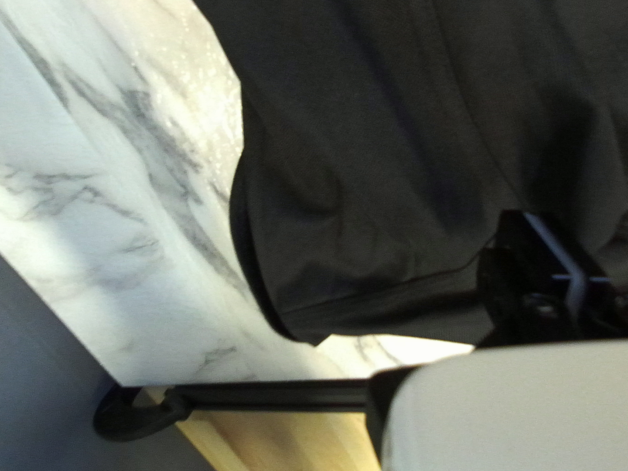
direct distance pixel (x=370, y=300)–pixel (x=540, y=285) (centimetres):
10.5
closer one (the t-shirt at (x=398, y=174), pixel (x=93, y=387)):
t-shirt at (x=398, y=174)
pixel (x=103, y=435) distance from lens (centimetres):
41.7
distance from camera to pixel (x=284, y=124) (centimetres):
18.8
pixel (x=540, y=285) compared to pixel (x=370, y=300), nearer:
pixel (x=540, y=285)
